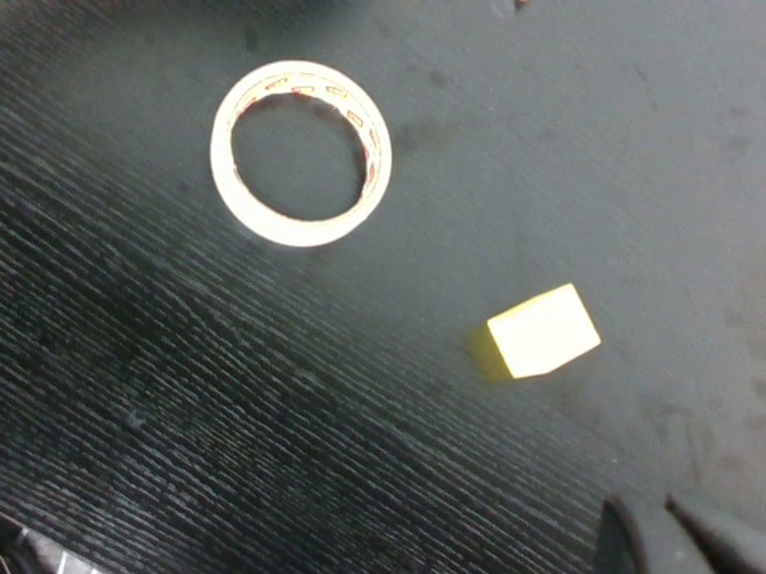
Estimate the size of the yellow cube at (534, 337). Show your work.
True size ~ 6.6 cm
Endpoints: (477, 367), (587, 311)
Apparent size = sqrt((587 - 477)**2 + (367 - 311)**2) = 123 px
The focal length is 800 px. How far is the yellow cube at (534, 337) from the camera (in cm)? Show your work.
Depth = focal length * true size / apparent size = 800 * 6.6 / 123 = 42.9 cm
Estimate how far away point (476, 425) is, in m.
0.445
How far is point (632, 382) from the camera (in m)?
0.476
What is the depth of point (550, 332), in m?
0.421
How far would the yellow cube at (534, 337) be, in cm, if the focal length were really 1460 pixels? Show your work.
Depth = focal length * true size / apparent size = 1460 * 6.6 / 123 = 78.3 cm
